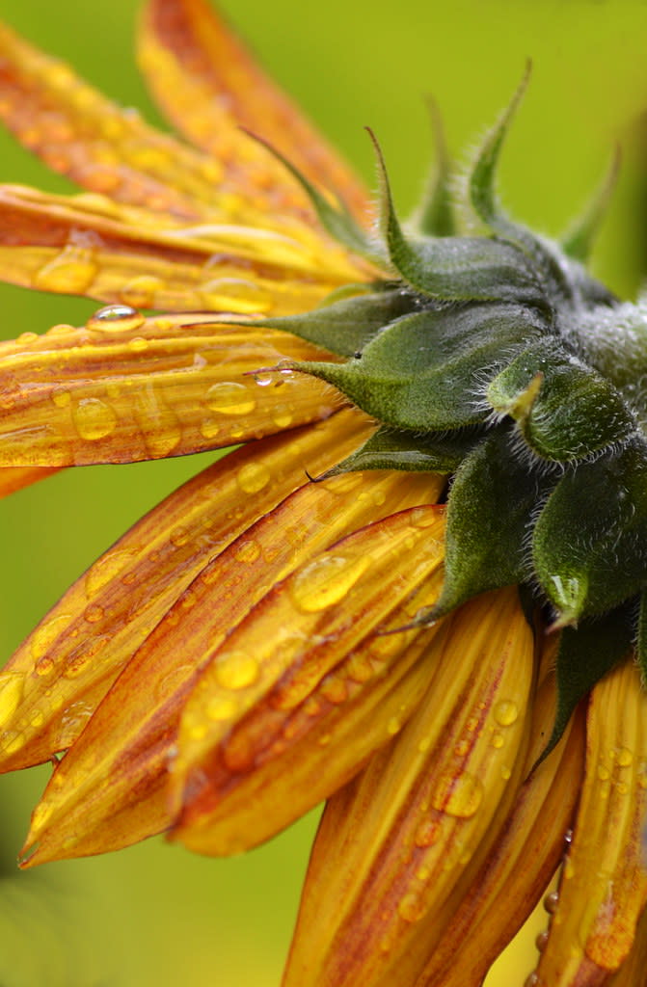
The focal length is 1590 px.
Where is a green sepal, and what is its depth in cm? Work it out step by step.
Pixel: (432, 364)
Endpoints: (347, 396), (544, 325)
Span in the image = √((544 - 347)² + (396 - 325)²) = 209 px
Real span ≈ 1.7 cm
Depth = focal length · real span / span in the image = 1590 · 1.7 / 209 = 12.9 cm
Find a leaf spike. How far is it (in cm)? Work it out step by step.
Pixel: (491, 163)
Endpoints: (481, 218), (528, 58)
Span in the image = √((528 - 481)² + (218 - 58)²) = 167 px
Real span ≈ 1.6 cm
Depth = focal length · real span / span in the image = 1590 · 1.6 / 167 = 15.2 cm
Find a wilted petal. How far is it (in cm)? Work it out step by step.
Pixel: (172, 659)
Endpoints: (33, 861), (376, 473)
Span in the image = √((376 - 33)² + (861 - 473)²) = 518 px
Real span ≈ 3.9 cm
Depth = focal length · real span / span in the image = 1590 · 3.9 / 518 = 12.0 cm
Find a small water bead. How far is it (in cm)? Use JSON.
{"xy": [326, 581], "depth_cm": 11.9}
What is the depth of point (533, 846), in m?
0.12
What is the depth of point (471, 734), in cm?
12.2
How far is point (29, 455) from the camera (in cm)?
12.5
